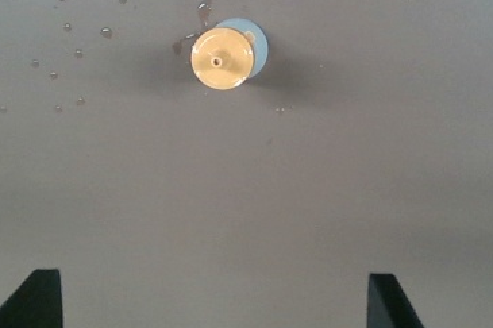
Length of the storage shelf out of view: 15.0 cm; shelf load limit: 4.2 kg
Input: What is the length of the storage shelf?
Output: 15.0 cm
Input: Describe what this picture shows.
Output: A small light blue container with a round yellow top stands on a grey surface with scattered liquid drops, and two dark gripper tips show at the bottom corners.
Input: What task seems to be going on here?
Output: Possibly reaching for the small container
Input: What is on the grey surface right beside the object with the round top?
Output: Drops of clear liquid are on the grey surface next to it.
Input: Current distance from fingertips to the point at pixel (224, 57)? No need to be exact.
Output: Right now, the point at pixel (224, 57) is 29 centimeters from the gripper tips.
